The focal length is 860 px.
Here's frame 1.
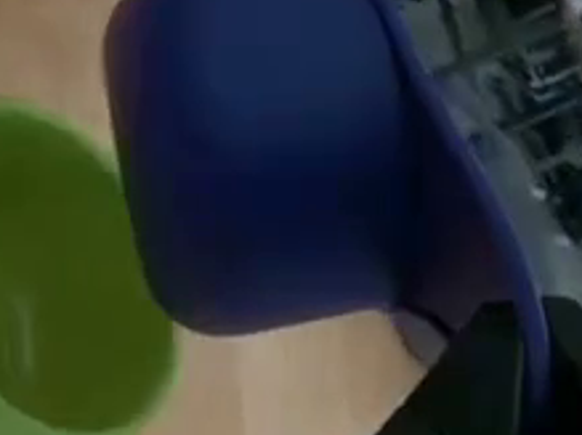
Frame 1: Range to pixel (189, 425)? 0.314 m.
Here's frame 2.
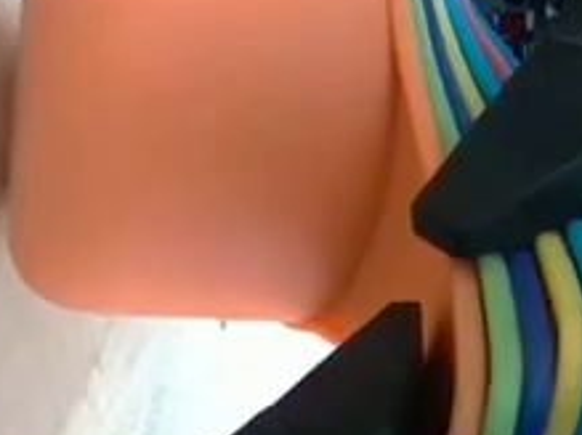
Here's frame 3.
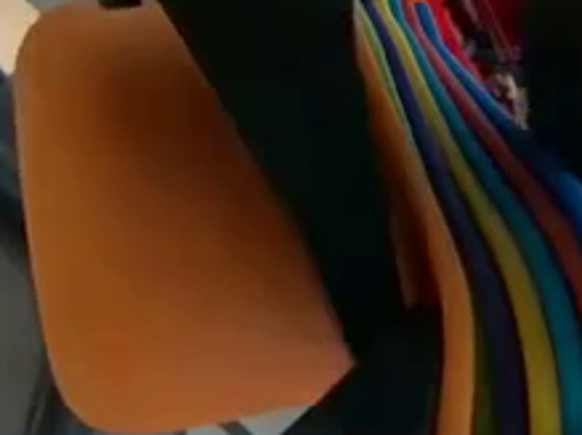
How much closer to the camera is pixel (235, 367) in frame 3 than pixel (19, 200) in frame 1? 0.091 m.
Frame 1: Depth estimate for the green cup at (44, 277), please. 0.237 m.
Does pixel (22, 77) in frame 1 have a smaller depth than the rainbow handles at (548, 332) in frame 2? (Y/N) N.
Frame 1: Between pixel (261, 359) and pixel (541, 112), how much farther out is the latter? 3.692 m.
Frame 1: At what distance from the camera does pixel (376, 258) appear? 0.140 m.
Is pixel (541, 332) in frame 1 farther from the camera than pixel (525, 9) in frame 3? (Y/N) N.
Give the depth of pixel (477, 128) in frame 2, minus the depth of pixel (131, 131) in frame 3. -0.026 m.
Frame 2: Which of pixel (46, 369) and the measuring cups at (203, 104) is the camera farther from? Pixel (46, 369).
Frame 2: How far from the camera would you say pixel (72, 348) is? 0.195 m.
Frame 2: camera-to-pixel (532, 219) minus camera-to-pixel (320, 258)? -0.041 m.
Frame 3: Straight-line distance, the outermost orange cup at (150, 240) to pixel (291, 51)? 0.043 m.
